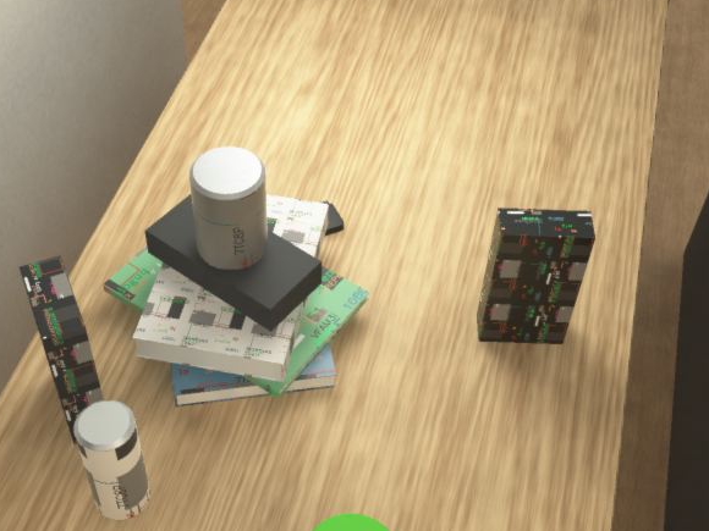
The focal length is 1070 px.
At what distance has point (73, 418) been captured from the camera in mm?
1039

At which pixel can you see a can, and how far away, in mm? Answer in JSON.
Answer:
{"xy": [113, 459], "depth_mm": 934}

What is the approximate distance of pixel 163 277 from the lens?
1137 mm

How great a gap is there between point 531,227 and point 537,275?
0.062 metres

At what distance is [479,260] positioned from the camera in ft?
4.127

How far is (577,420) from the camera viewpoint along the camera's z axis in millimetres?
1115

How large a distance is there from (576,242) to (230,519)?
43.2cm

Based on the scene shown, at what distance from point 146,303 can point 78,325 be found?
20.3 cm

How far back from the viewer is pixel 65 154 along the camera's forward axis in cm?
162.5

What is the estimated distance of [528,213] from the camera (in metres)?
1.068

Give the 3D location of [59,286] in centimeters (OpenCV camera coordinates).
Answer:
(-27.2, 1.9, 98.1)

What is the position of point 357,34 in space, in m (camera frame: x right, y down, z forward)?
(0.004, -0.330, 1.535)

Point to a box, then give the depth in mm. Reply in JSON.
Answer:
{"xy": [245, 287], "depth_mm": 1084}

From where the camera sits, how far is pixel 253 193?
1.027 m

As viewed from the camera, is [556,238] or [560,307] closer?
[556,238]

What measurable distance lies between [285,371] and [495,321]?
235 mm

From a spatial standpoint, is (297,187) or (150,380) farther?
(297,187)

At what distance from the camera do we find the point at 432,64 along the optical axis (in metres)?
1.497
